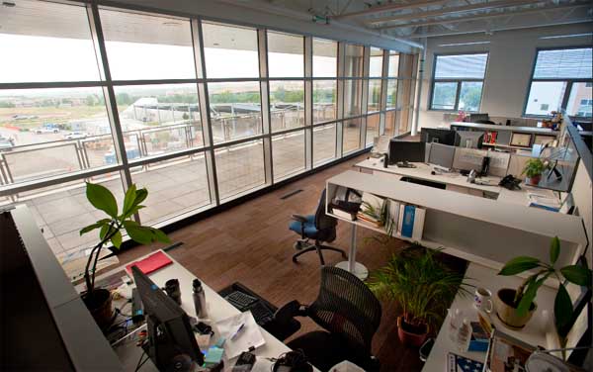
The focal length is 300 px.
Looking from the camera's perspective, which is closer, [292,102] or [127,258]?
[127,258]

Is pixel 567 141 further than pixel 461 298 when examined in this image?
Yes

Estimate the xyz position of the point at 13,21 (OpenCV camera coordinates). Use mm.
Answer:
(-2617, -1521, 2736)

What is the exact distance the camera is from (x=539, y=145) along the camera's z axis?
511 cm

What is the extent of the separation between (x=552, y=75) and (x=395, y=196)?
28.9ft

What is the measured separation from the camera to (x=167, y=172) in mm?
5066

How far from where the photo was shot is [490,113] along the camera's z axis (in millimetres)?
9000

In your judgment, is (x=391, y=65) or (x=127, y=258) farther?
(x=391, y=65)

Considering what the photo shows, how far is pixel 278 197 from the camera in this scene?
5324 millimetres

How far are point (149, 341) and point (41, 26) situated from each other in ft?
10.8

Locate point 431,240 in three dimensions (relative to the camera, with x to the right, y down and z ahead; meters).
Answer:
(1.09, 0.44, 2.40)

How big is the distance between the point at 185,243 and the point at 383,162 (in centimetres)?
318

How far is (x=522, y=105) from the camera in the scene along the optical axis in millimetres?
8438

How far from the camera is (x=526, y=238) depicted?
2.09m

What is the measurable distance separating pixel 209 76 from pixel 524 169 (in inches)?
175

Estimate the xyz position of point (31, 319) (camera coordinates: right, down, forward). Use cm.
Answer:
(-94, 47, 105)

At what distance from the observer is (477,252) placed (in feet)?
7.40

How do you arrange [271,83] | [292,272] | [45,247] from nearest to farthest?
1. [45,247]
2. [292,272]
3. [271,83]

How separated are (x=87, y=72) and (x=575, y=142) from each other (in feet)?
15.3

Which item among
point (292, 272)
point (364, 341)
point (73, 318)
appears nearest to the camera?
point (73, 318)

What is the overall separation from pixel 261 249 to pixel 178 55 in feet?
9.09

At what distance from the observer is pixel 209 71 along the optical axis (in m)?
4.21

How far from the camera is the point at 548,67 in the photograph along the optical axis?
7.99 m
